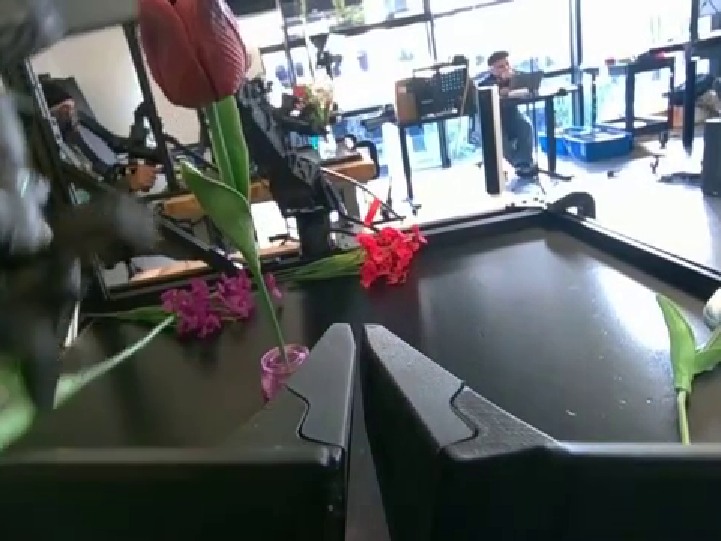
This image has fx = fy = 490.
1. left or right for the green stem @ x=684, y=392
Right.
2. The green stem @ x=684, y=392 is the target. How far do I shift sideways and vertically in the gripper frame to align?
Right: 10.2 inches, then down: 6.1 inches.
